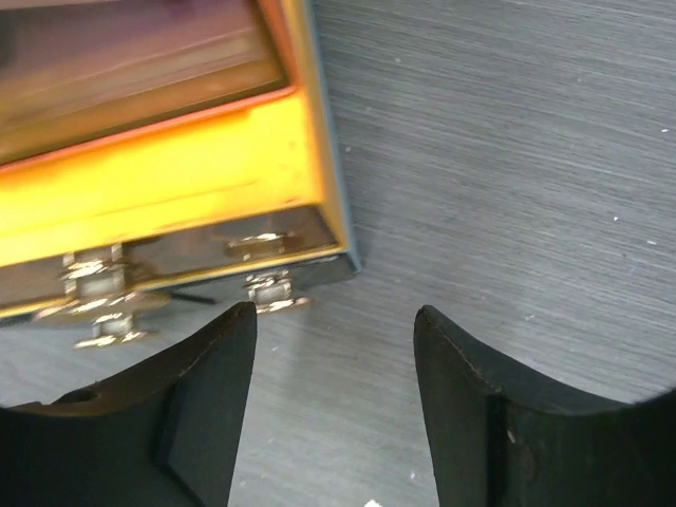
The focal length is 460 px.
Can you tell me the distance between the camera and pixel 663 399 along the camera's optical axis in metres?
0.040

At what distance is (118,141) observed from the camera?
119 mm

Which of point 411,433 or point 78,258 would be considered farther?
point 411,433

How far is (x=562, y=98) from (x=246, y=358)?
23.2cm

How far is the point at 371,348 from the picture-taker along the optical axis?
24.9cm

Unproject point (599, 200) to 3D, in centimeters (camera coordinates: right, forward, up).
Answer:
(14.3, 24.8, 2.9)

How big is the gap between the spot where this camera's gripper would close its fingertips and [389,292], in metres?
0.108

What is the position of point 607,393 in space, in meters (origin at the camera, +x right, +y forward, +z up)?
(0.139, 0.231, -0.072)

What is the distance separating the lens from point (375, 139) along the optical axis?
0.882ft

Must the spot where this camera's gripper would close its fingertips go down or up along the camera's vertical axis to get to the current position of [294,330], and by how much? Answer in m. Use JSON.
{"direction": "down", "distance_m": 0.023}

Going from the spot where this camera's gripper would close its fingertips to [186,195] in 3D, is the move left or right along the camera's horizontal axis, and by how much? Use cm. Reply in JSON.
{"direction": "left", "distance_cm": 3.7}

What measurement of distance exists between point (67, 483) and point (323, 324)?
0.202m

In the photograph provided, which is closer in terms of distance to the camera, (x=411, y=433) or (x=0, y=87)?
(x=0, y=87)

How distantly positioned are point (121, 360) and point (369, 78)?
0.727ft

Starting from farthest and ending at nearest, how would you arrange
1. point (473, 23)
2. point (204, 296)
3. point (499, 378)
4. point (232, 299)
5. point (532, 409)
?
point (473, 23), point (232, 299), point (204, 296), point (499, 378), point (532, 409)

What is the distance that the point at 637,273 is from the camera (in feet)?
0.785

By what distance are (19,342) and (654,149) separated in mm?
384

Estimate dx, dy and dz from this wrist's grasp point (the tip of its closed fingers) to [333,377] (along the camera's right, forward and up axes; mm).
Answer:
(-1, 99, -48)

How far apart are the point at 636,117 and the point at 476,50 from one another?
0.098 metres

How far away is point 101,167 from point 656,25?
1.000ft

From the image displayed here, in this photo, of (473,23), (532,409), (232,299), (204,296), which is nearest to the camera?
(532,409)

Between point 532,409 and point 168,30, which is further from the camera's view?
point 168,30

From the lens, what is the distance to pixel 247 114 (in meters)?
0.118

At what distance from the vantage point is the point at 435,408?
11.6cm

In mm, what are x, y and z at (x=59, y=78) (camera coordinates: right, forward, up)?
(-59, 97, 37)

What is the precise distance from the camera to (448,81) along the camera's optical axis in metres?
0.270

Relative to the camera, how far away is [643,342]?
23.3 cm
